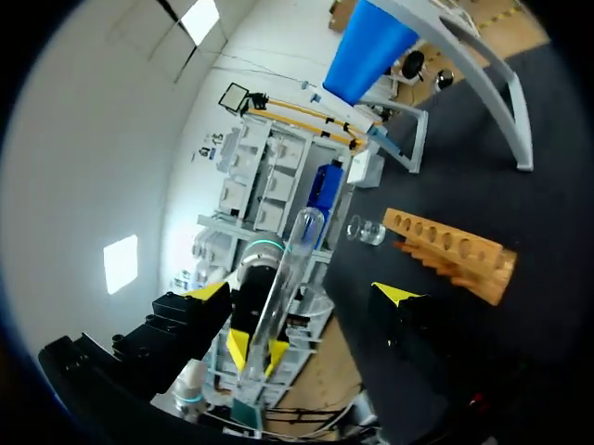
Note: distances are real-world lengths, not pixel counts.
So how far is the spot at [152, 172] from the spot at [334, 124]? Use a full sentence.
The real-world distance between the spot at [152, 172] and the spot at [334, 124] is approximately 2.37 metres.
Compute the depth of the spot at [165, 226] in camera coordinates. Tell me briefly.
The depth of the spot at [165, 226] is 2.36 metres.
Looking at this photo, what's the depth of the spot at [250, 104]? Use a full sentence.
Relative to the camera, the spot at [250, 104] sits at a depth of 1.76 metres.
